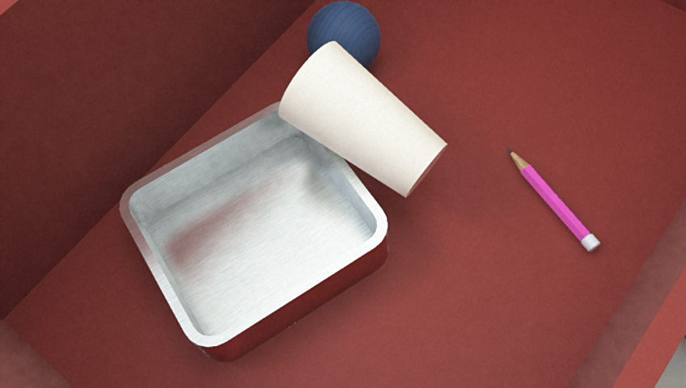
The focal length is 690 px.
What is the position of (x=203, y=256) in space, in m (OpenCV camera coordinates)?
(-0.112, 0.050, 0.552)

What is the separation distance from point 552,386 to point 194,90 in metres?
0.369

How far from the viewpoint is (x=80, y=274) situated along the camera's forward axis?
0.557 metres

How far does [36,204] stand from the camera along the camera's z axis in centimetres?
50.5

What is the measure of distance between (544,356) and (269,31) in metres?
0.366

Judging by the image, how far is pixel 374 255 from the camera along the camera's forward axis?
0.508 meters

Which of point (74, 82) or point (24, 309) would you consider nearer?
point (74, 82)

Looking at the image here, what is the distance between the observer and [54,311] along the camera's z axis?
0.544 m

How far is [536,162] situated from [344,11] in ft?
0.666

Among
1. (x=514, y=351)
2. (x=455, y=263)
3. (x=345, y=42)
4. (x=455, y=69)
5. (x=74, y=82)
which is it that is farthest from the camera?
(x=455, y=69)

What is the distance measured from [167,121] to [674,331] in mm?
425

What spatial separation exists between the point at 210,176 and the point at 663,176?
36.9 centimetres

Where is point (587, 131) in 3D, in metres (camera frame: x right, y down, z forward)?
(0.205, -0.053, 0.578)

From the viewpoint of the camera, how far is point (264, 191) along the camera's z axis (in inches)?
22.60

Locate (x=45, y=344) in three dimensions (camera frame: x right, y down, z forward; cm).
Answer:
(-23.0, 11.7, 53.3)

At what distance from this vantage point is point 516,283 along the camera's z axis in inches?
20.66

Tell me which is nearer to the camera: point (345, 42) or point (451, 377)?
point (451, 377)

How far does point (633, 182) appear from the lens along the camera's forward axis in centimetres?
55.4

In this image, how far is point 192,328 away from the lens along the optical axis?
480 millimetres

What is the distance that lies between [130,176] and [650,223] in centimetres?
42.1

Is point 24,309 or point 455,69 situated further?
point 455,69

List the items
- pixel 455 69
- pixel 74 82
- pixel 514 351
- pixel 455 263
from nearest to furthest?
pixel 74 82, pixel 514 351, pixel 455 263, pixel 455 69

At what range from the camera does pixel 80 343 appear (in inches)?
20.89
